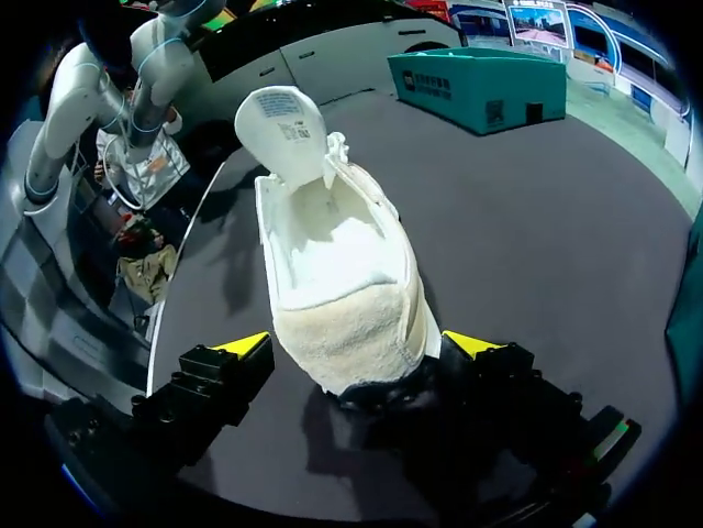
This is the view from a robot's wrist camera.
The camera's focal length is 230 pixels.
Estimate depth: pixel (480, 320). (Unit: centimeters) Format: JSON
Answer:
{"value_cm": 15.4}
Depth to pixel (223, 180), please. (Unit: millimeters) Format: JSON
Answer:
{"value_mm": 576}
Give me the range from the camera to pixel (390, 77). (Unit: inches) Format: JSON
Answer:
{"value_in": 78.9}
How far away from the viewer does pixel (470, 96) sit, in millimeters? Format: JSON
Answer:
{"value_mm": 283}
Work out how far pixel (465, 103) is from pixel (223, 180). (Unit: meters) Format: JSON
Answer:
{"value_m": 0.634}
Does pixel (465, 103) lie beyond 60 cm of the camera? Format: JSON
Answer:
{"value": false}
